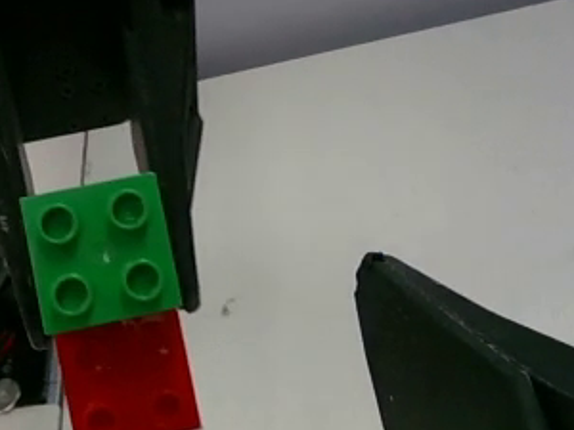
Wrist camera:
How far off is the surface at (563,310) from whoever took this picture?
~583 mm.
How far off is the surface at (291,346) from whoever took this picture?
~598 mm.
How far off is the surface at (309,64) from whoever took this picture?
~785 mm.
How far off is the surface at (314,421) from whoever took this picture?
~561 mm.
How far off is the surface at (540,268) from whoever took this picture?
~605 mm.
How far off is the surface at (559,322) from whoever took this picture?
~578 mm.
